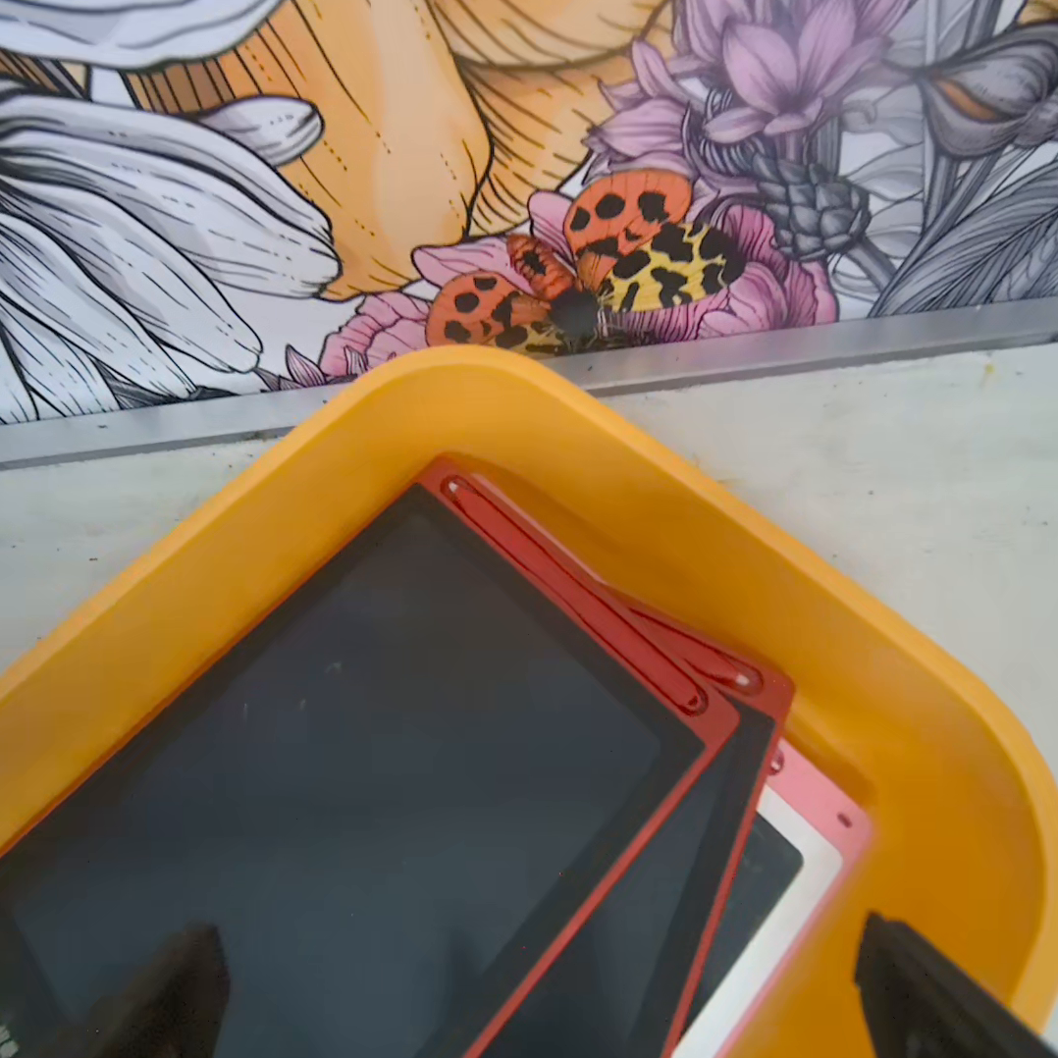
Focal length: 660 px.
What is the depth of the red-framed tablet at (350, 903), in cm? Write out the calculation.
Actual size ≈ 14.9 cm
Opposite edges: (168, 702), (482, 1048)
Apparent size = sqrt((482 - 168)^2 + (1048 - 702)^2) = 467 px
Depth = focal length * actual size / apparent size = 660 * 14.9 / 467 = 21.1 cm
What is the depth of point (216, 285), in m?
0.294
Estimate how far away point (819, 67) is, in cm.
24.4
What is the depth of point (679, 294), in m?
0.329
